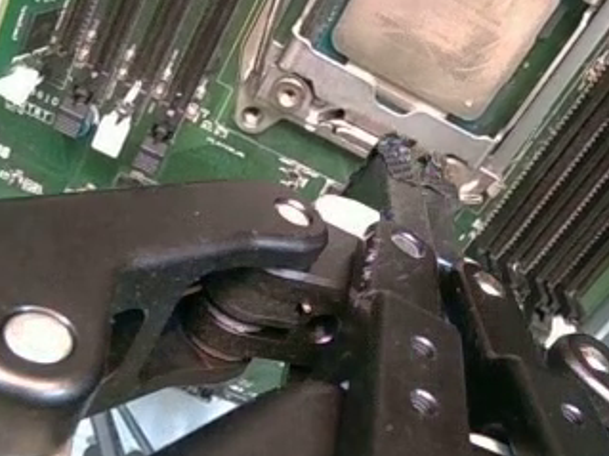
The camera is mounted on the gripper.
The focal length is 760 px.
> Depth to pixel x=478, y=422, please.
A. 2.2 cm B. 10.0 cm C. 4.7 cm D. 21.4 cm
B.
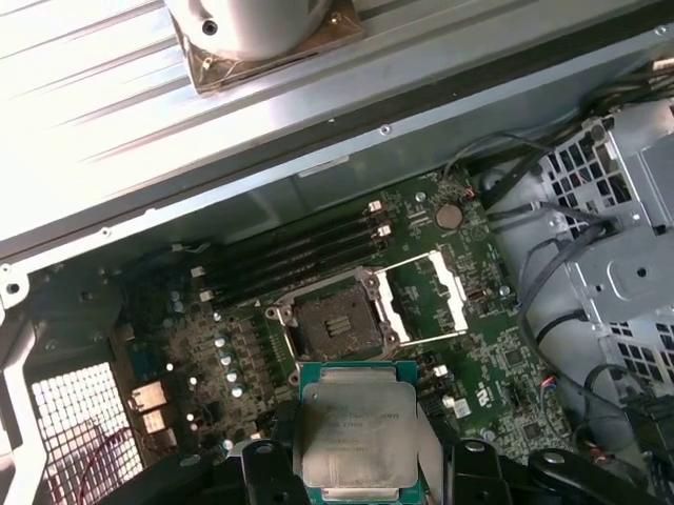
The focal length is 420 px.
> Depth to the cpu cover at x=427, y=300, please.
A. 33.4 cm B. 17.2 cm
A.
